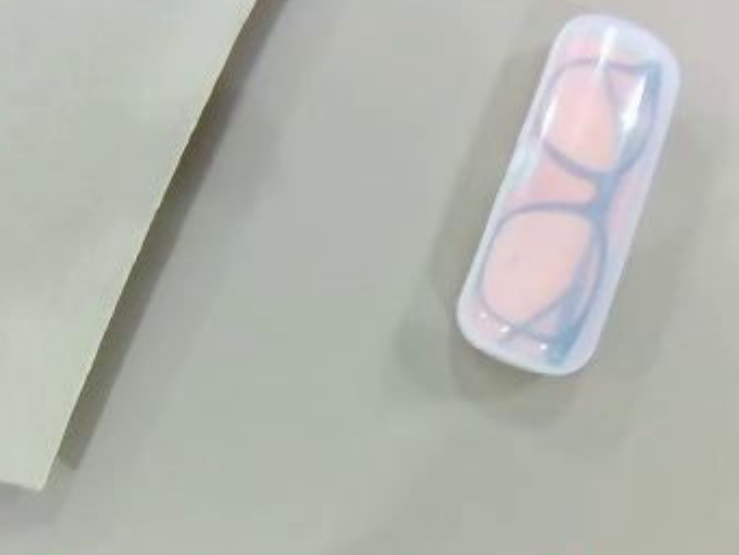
Checking: how far is the surface at (189, 428) from my camera right now in inches? Round it. Digits only.
13
Tell me the distance from the viewpoint to the surface at (29, 278). Measure in inches. Round it. Digits only.
11
Camera distance of the surface at (3, 165) in inches? Round it. Digits only.
10
What's the range from the camera to the surface at (150, 306) in inches? Round it. Digits only.
13
Say how far the surface at (3, 165) is from the surface at (189, 428). Measure in inches. Round it. Digits only.
5
How far does the surface at (419, 295) lie from the point of view of this shot in inches? Round it. Digits only.
13
What's the depth to the surface at (445, 469) in inches? Round it. Digits only.
13
